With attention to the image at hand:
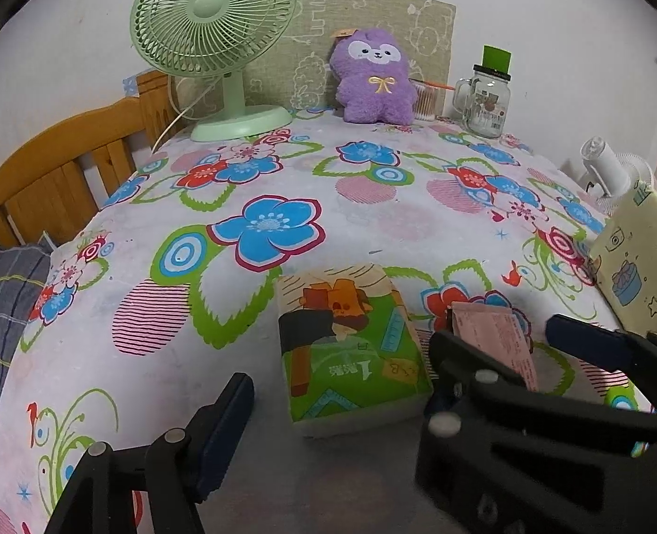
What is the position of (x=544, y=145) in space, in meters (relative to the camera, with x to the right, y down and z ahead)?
(0.590, -0.364, 0.593)

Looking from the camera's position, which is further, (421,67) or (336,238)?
(421,67)

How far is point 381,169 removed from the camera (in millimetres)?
287

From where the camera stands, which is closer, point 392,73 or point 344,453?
point 344,453

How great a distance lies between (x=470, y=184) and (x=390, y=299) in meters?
0.216

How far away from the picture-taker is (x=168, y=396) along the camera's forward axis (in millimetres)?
113

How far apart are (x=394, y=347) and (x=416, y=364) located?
1.1cm

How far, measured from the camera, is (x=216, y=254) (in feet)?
0.610

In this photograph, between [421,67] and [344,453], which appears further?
[421,67]

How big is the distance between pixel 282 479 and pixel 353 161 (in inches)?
11.62

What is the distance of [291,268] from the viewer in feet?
0.573

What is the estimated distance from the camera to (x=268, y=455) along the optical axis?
0.096 meters

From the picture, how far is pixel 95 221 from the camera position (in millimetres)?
239

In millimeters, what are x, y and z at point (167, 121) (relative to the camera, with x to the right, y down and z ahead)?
(-323, -305, 469)

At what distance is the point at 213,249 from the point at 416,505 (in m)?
0.190

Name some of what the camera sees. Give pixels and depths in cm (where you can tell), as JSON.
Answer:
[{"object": "pink packet", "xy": [494, 337], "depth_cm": 12.5}, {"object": "wooden chair", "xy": [51, 176]}, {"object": "flowered tablecloth", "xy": [263, 200], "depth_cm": 23.8}, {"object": "glass mug jar", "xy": [487, 101]}, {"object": "purple plush toy", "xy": [376, 82], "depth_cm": 40.0}, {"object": "green tissue pack", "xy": [348, 346], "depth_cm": 10.9}]

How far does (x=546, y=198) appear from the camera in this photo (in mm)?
280

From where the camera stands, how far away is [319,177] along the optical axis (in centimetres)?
27.0
